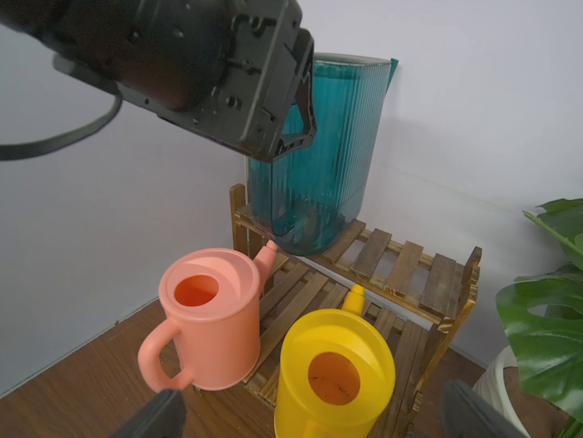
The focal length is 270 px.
- If the photo were rotated 90 degrees clockwise, would the yellow can at 323,429 appear below or above the pink can at 213,336?
[A] above
[B] below
- [B] below
- To widen the gap between the yellow can at 323,429 and the pink can at 213,336, which way in the picture should the yellow can at 323,429 be slid, right or left?
[A] left
[B] right
- [B] right
